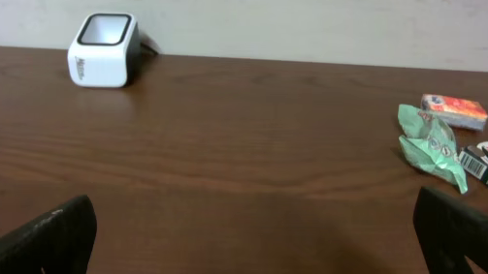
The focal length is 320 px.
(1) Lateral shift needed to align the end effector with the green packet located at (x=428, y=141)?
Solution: Right: 20.6 cm
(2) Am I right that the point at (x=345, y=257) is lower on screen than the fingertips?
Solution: Yes
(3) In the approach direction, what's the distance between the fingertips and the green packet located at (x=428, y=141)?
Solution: Approx. 23.9 cm
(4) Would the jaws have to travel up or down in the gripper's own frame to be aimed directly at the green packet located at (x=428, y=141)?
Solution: Down
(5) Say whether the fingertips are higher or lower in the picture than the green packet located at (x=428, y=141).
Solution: Lower
